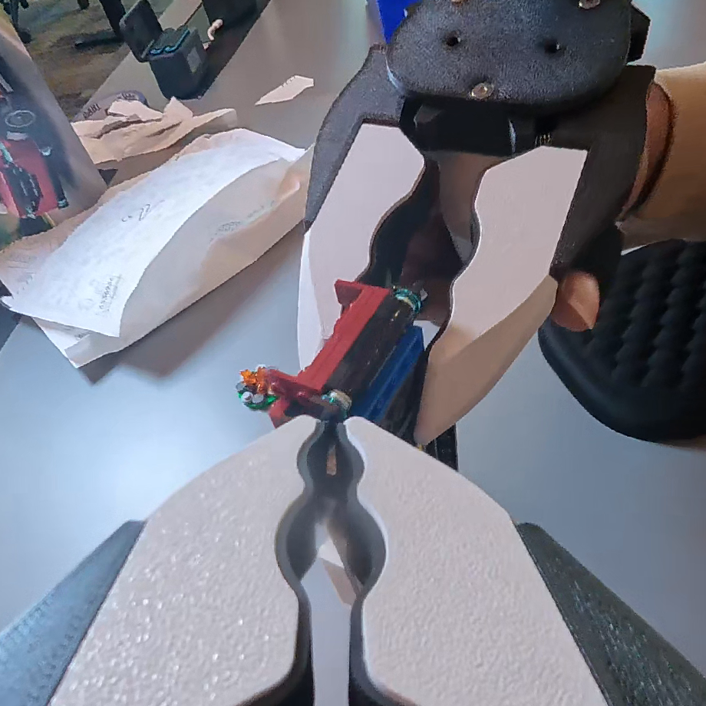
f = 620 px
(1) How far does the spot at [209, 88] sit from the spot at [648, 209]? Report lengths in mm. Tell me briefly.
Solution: Looks like 680 mm.
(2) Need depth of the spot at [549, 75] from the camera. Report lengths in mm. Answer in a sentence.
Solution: It's 199 mm away.
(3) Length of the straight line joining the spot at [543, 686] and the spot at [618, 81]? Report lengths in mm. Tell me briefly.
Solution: Just about 183 mm.
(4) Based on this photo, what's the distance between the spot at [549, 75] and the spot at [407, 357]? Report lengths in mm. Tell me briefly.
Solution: Best guess: 97 mm.
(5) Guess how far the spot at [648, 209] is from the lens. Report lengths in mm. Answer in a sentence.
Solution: It's about 279 mm away.
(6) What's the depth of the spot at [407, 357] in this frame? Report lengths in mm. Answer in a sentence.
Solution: I'd say 163 mm.
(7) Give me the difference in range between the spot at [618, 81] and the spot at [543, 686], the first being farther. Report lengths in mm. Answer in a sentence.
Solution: It's 133 mm farther away.
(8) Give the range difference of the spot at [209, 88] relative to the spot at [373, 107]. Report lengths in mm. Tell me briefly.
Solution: 617 mm, approximately.
